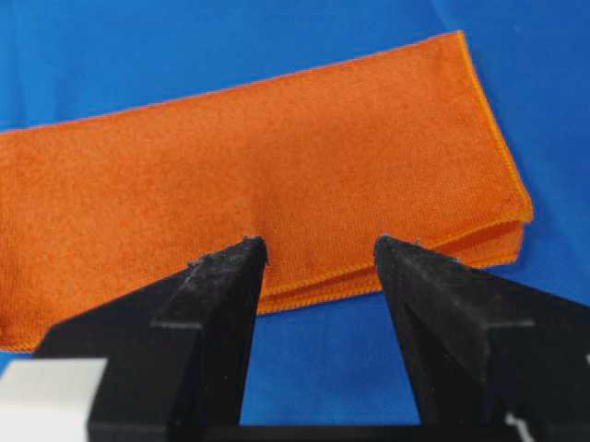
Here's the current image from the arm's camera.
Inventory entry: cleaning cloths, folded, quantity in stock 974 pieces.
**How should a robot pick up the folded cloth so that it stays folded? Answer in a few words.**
Grip all the layers together.

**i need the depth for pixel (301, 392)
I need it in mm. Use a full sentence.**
The camera sees pixel (301, 392) at a depth of 289 mm.

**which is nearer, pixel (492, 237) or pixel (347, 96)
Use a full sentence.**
Between pixel (492, 237) and pixel (347, 96), the one closer to the camera is pixel (492, 237).

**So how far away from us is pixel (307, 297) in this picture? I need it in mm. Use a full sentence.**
The estimated depth of pixel (307, 297) from the camera is 302 mm.

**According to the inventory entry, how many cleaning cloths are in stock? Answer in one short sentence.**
There are 974 pieces in stock.

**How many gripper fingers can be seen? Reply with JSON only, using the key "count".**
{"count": 2}

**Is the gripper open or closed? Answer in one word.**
Open

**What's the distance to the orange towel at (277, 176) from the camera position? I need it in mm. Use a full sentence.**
The orange towel at (277, 176) is at a depth of 331 mm.

